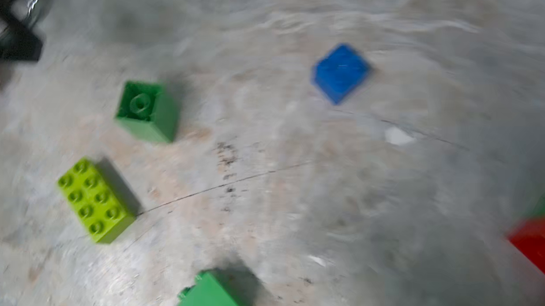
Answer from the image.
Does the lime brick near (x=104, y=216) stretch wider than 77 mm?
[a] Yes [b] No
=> b
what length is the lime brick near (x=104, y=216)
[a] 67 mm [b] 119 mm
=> a
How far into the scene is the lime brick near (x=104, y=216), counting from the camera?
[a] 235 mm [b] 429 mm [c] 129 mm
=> a
